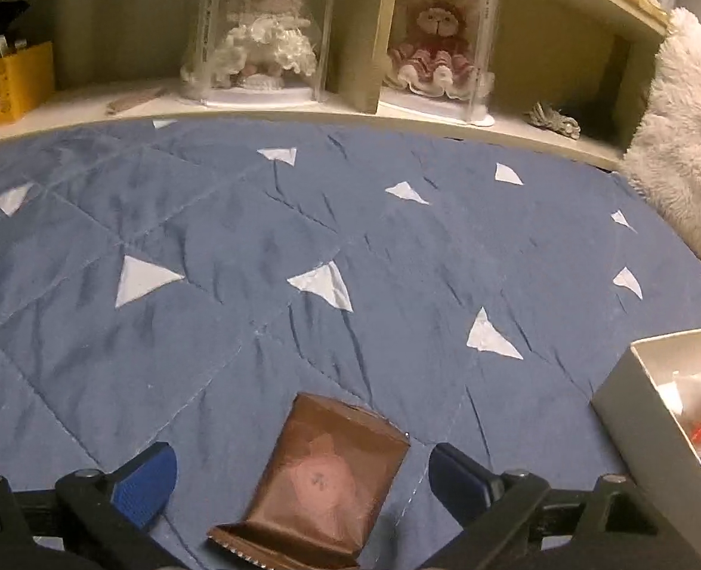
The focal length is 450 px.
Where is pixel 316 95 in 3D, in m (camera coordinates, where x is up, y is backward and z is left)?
(0.235, -0.513, 0.036)

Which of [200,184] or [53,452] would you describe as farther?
[200,184]

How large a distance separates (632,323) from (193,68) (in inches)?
20.46

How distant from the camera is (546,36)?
74.0 centimetres

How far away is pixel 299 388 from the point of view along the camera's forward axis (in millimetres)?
200

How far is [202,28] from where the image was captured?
1.377 feet

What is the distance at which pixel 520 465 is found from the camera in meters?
0.199

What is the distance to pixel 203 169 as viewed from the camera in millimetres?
332

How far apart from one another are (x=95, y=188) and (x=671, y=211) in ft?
2.314

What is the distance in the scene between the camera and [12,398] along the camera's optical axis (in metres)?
0.150

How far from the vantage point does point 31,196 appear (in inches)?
10.61

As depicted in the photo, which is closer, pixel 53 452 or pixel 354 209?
pixel 53 452

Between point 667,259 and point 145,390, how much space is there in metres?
0.545

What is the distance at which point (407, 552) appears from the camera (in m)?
0.153

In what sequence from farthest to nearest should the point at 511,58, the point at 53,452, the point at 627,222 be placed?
the point at 511,58
the point at 627,222
the point at 53,452

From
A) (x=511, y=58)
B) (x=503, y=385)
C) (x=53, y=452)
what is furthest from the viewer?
(x=511, y=58)

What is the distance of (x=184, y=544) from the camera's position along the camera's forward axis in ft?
0.433

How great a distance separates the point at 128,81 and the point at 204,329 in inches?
23.10

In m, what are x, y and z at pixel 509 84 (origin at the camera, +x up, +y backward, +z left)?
(0.405, -0.788, -0.322)

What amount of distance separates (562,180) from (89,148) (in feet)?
1.718

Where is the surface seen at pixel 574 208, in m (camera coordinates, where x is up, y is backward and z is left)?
(0.092, -0.454, -0.252)

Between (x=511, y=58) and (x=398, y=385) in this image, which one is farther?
(x=511, y=58)

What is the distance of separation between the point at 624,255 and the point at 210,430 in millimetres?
432
